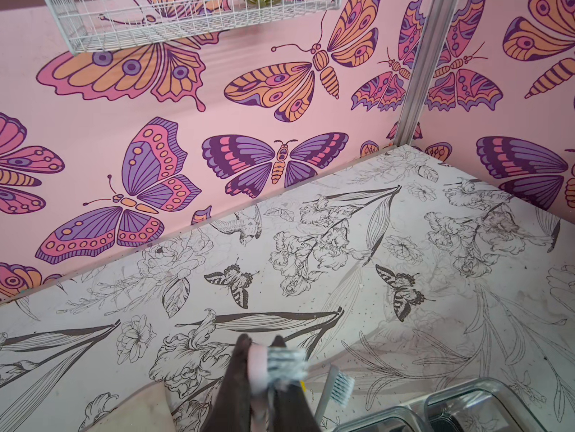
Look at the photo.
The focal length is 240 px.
The camera sees the point at column 125, row 25 at a depth of 30.7 cm.
Along the viewing axis, the point at column 239, row 44 lies beyond the point at column 507, row 357 by 6.7 cm.
The point at column 36, row 298 and the point at column 216, row 234 are 31.8 cm apart.
